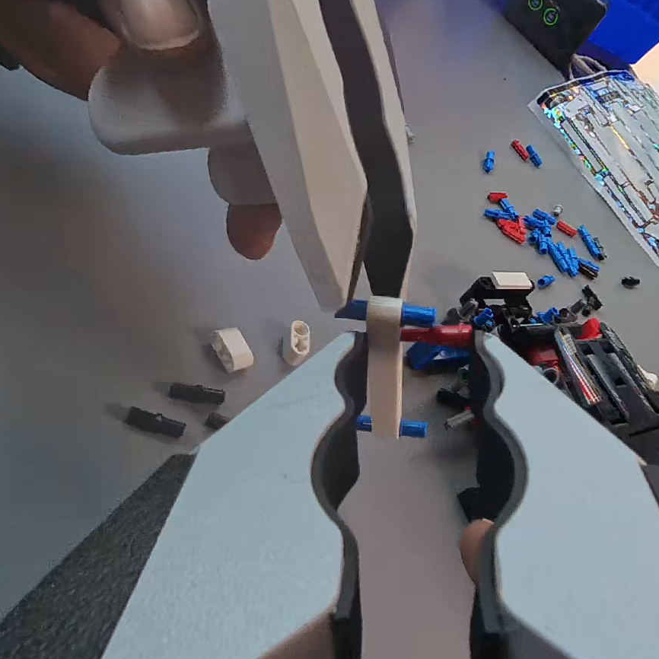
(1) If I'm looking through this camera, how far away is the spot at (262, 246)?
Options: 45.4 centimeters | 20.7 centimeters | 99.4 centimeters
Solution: 20.7 centimeters
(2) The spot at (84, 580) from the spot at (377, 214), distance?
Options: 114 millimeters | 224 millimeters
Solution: 114 millimeters
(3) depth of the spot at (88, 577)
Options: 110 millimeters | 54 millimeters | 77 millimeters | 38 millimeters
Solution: 77 millimeters
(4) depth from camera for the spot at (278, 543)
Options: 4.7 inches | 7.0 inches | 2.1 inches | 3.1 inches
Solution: 3.1 inches
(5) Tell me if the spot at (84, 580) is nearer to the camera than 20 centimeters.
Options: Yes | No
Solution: Yes
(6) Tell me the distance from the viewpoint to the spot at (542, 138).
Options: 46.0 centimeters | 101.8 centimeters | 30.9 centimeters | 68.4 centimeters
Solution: 46.0 centimeters
